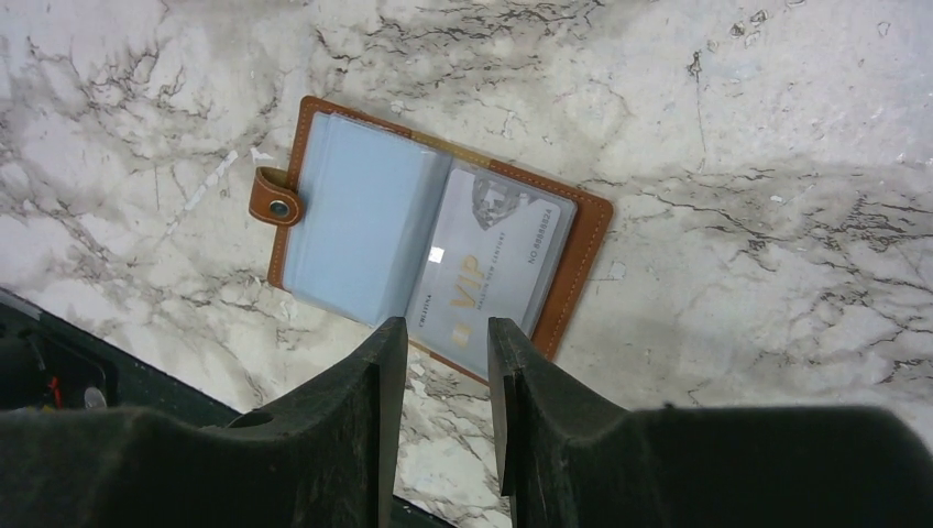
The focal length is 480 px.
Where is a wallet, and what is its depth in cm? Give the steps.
Position in the image: (429, 235)
Endpoints: (256, 172), (576, 304)
Size in the image = √((576 − 256)² + (304 − 172)²) = 346 px
Actual size ≈ 17.2 cm
Depth = focal length × actual size ÷ size in the image = 480 × 17.2 ÷ 346 = 23.9 cm
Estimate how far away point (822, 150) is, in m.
0.17
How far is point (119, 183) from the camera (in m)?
0.34
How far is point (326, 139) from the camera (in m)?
0.23
